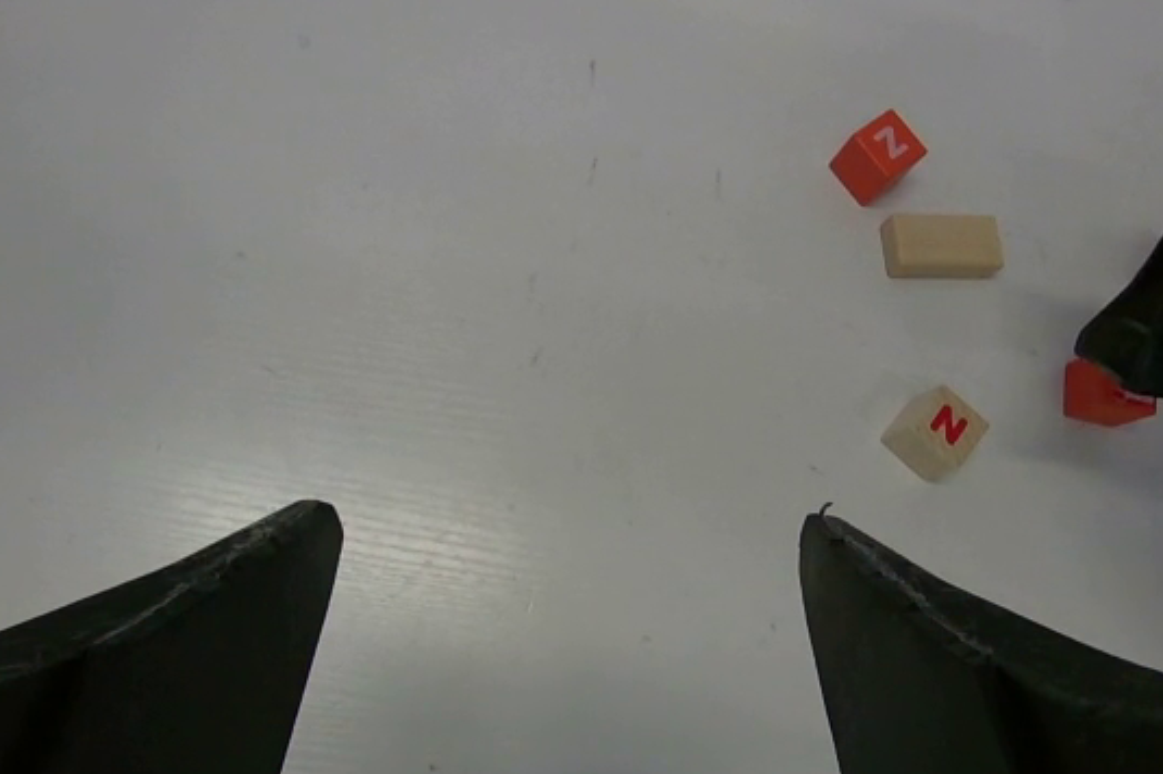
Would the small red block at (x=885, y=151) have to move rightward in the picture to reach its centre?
no
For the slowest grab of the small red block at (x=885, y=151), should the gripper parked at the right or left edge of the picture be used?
left
